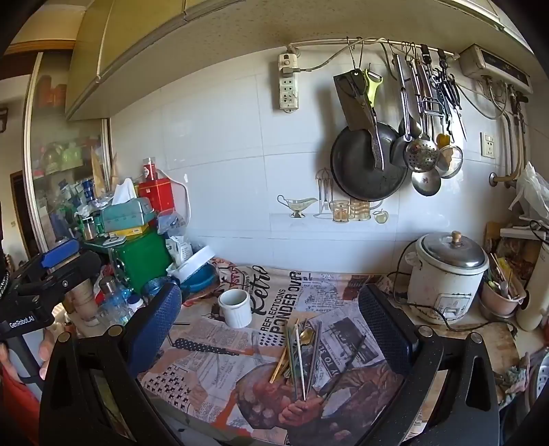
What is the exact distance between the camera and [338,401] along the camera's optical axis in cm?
31.2

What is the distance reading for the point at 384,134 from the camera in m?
0.460

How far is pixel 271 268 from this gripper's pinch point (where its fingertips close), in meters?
0.653

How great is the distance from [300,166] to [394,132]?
1.026 feet

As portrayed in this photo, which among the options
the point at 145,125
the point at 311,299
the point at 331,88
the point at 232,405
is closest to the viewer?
the point at 232,405

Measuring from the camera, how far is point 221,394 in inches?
13.99

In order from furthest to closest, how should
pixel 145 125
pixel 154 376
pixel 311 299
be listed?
1. pixel 145 125
2. pixel 311 299
3. pixel 154 376

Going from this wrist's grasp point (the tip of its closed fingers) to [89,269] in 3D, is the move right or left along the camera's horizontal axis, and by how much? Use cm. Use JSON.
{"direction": "left", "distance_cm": 13.8}

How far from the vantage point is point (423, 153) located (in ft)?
1.419

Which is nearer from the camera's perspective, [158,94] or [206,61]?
[206,61]

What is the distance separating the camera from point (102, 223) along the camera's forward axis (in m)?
0.656

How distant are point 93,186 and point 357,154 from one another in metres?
1.111

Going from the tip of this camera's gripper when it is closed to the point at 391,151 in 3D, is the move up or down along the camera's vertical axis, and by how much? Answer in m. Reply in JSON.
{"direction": "up", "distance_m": 0.236}

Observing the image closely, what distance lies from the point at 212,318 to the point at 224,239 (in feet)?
1.051

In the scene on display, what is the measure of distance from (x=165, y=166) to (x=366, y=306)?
0.906 metres

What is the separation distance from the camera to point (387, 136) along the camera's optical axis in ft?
1.519

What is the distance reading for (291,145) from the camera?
62.7cm

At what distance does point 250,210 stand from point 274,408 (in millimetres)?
616

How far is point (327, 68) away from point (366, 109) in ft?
0.682

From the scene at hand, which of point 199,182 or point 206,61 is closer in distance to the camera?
point 206,61

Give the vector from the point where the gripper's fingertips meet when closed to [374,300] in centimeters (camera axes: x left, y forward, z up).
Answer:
(-5.3, -3.5, -0.1)

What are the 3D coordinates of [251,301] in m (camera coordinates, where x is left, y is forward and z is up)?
(0.059, 0.691, -0.254)

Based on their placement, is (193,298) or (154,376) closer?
(154,376)

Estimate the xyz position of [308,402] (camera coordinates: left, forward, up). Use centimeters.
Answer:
(-8.5, 32.3, -36.8)

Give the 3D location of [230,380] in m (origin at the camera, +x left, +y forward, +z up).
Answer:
(0.090, 0.395, -0.361)

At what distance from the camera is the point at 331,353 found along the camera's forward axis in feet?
1.465

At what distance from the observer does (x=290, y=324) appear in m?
0.573
